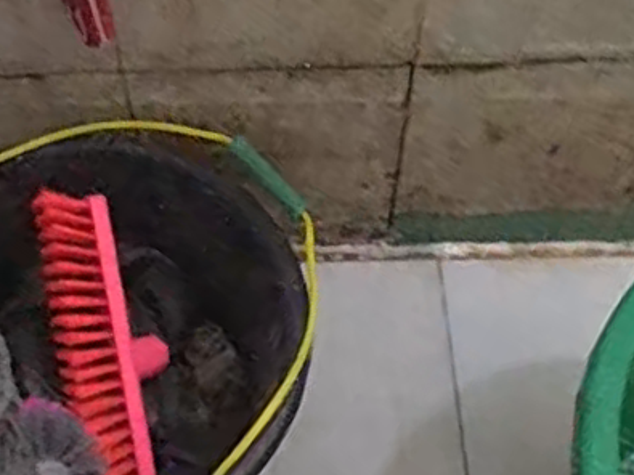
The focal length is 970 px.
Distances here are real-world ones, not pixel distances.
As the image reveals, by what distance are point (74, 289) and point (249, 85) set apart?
0.19m

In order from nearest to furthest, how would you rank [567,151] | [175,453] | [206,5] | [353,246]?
[206,5] → [175,453] → [567,151] → [353,246]

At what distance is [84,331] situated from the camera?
0.65m

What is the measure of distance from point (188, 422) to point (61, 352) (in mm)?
116

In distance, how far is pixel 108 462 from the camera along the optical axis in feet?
2.09

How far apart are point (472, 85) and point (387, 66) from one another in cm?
6.7

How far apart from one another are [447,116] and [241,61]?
165 millimetres

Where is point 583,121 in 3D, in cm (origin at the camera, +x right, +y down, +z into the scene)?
(20.0, -8.8, 74.4)

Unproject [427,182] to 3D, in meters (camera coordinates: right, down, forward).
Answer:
(0.090, -0.045, 0.800)

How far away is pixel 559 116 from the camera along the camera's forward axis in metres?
0.74

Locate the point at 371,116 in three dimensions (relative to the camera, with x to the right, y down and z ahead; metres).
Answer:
(0.041, -0.090, 0.731)

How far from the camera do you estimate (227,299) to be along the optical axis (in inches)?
28.94

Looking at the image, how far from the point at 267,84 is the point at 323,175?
0.376ft

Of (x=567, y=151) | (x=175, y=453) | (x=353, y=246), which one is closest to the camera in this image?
(x=175, y=453)

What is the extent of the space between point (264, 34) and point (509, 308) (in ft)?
1.15

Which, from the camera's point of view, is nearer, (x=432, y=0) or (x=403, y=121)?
(x=432, y=0)

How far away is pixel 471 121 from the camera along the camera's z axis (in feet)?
2.44

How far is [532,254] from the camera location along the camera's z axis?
0.90 metres

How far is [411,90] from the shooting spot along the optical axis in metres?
0.71

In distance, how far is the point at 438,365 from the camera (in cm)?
81.2

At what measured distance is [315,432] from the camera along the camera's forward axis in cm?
75.3

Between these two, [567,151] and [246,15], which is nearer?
[246,15]

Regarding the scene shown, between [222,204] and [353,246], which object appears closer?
[222,204]
